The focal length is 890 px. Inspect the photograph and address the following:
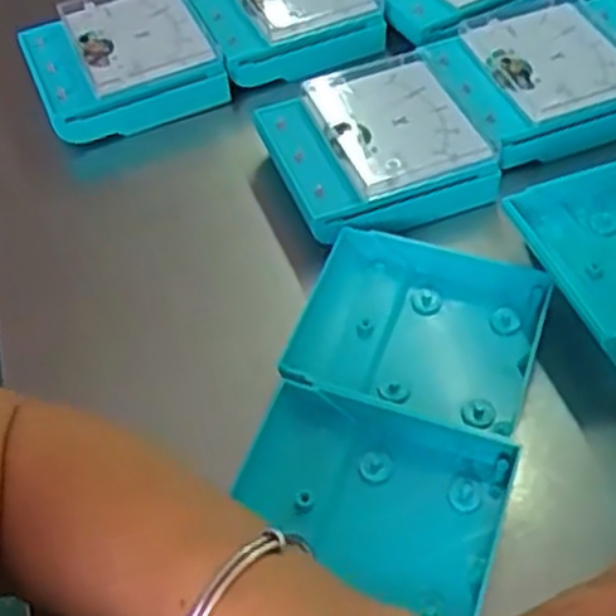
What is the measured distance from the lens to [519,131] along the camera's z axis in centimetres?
51.8

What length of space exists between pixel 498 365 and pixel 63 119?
0.30 m

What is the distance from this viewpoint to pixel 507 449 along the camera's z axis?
40.8cm

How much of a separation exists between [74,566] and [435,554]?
159 mm

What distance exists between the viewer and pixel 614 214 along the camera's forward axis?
47.8 cm

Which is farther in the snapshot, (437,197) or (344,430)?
(437,197)

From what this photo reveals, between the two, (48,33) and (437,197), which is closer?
(437,197)

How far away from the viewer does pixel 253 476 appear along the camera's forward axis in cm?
40.1

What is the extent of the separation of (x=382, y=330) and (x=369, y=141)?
11.4cm

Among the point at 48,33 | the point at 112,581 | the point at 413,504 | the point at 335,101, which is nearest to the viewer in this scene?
the point at 112,581

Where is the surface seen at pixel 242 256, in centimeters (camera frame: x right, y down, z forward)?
(-4.1, -3.2, 55.2)

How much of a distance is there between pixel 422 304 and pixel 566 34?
216 millimetres

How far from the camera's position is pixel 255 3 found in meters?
0.59

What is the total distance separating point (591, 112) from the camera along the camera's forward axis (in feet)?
1.73

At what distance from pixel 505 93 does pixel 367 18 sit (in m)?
0.11

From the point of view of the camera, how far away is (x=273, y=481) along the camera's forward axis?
40.3 cm

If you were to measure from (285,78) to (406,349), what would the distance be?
0.23 meters

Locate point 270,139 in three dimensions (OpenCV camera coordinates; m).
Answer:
(-0.023, -0.102, 0.535)

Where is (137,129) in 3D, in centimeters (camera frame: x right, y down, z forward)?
(-10.9, -11.5, 56.9)

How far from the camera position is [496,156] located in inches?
19.72

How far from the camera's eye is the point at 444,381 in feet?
1.47

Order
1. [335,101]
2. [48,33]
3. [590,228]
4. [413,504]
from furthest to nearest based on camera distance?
[48,33]
[335,101]
[590,228]
[413,504]

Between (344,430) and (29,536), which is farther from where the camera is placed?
(344,430)
